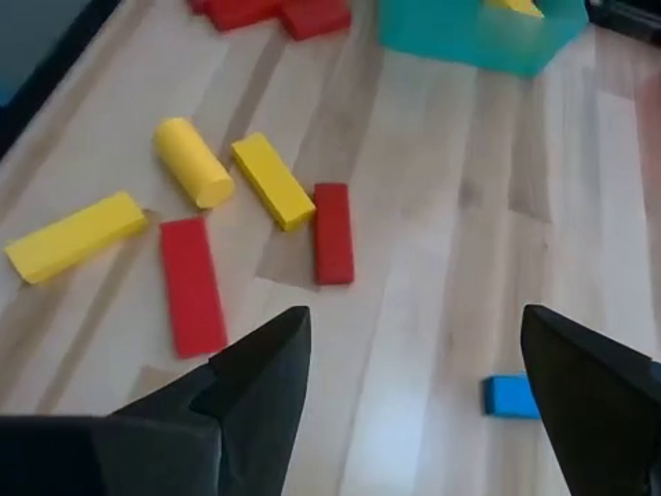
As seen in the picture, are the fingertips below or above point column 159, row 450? Above.
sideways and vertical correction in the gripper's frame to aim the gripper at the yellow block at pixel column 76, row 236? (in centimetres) Left 19.3 cm; down 3.2 cm.
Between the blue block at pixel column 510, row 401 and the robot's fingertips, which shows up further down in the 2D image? The blue block at pixel column 510, row 401.
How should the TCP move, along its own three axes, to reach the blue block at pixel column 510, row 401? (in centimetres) Right 7.9 cm; down 13.6 cm; forward 13.9 cm.
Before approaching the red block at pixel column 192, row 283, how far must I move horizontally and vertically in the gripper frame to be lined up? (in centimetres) Left 12.2 cm; down 6.1 cm.
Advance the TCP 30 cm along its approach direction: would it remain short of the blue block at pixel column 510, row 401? Nope.
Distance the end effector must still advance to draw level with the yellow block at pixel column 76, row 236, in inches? 6.4 in.
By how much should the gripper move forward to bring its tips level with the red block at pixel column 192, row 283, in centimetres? 15.6 cm.
